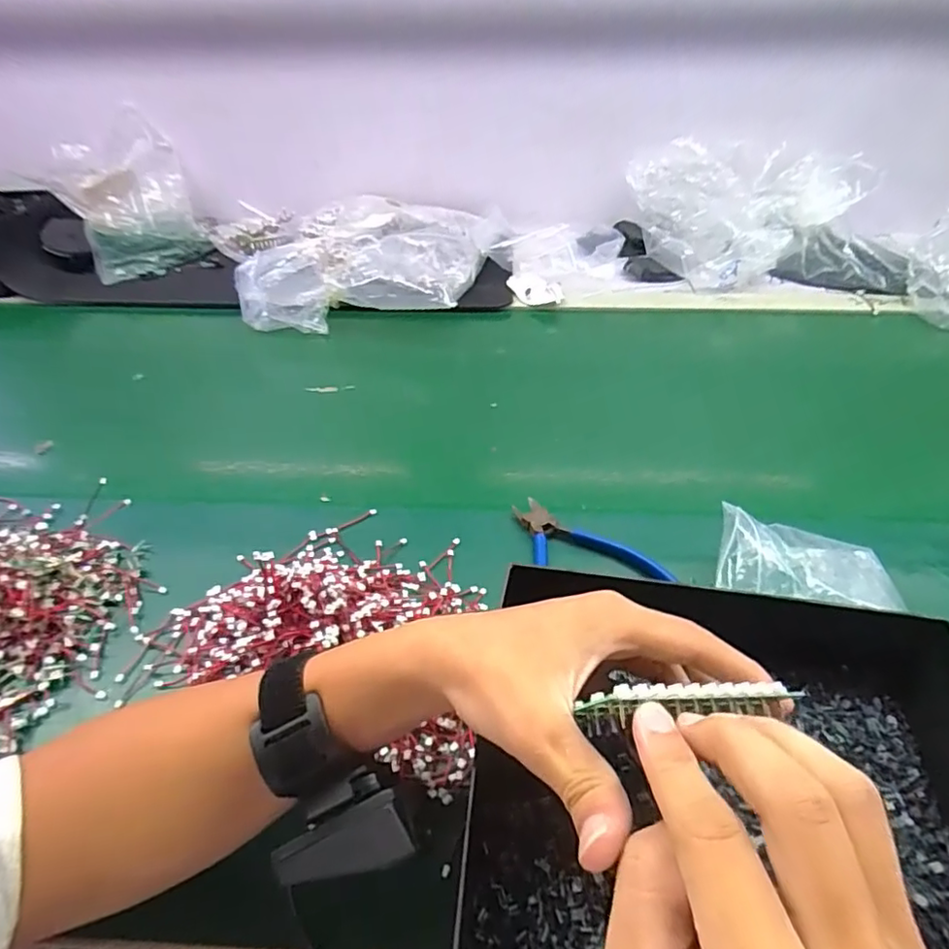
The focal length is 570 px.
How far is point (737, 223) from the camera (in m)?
0.818
